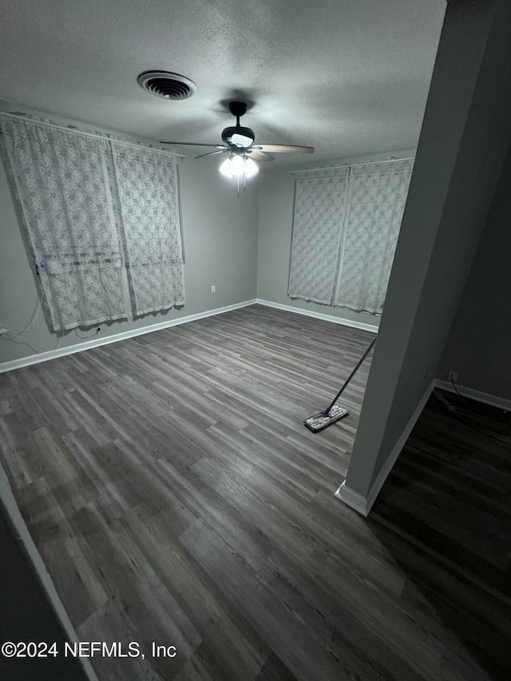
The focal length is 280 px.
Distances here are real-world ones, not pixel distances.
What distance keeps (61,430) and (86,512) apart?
81 cm

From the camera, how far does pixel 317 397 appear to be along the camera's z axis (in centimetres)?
251

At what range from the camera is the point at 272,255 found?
503 centimetres

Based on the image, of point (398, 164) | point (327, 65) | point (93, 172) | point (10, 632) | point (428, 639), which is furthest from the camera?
point (398, 164)

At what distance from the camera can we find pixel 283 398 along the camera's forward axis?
8.13 ft

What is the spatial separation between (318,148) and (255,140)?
830mm

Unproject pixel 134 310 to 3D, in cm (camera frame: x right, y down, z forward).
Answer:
(-160, -40, 363)

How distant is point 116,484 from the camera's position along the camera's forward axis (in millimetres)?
1608

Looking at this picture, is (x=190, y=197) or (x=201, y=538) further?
(x=190, y=197)

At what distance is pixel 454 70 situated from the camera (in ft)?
2.84

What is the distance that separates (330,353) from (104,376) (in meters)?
2.53

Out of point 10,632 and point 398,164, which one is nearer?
point 10,632

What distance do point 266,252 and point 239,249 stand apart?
0.56 metres

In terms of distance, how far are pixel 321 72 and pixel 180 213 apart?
2.50 meters

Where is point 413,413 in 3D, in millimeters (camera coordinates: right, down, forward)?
(1247, 571, 2168)

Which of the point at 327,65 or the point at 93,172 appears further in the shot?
the point at 93,172

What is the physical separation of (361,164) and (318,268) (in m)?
1.49

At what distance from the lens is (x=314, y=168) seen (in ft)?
13.5

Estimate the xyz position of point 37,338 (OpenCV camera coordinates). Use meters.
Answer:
(-2.28, -0.02, 2.89)

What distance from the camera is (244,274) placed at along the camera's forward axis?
5.11m

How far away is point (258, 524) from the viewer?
1.41m

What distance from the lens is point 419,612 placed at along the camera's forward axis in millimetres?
1097

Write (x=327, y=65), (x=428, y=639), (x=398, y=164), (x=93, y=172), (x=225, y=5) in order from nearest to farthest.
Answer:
(x=428, y=639)
(x=225, y=5)
(x=327, y=65)
(x=93, y=172)
(x=398, y=164)
